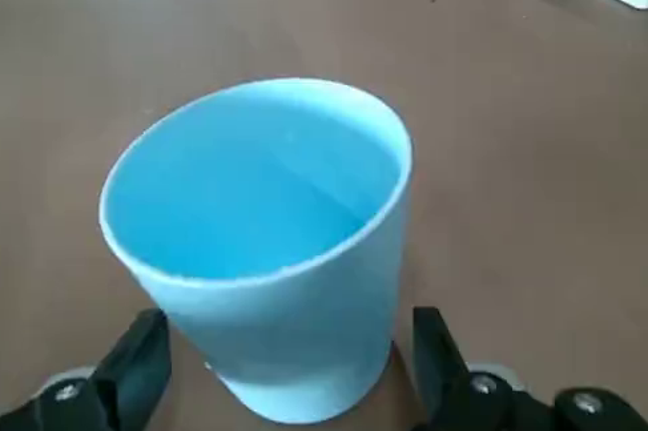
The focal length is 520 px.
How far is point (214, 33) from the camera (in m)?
0.402
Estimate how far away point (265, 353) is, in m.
0.124
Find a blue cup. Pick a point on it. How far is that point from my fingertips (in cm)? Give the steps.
Where the fingertips would meet: pixel (294, 321), depth ≈ 15.6 cm
Blue cup: pixel (254, 210), depth ≈ 17.0 cm
Ahead = object depth − fingertip depth = 17.0 − 15.6 = 1.4 cm
Right of the fingertips ≈ -1.4 cm
Down from the fingertips ≈ -3.1 cm
Straight-line distance = √(ahead² + right² + down²) = √(1.4² + (-1.4)² + (-3.1)²) = 3.7 cm
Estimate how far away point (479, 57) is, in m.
0.313
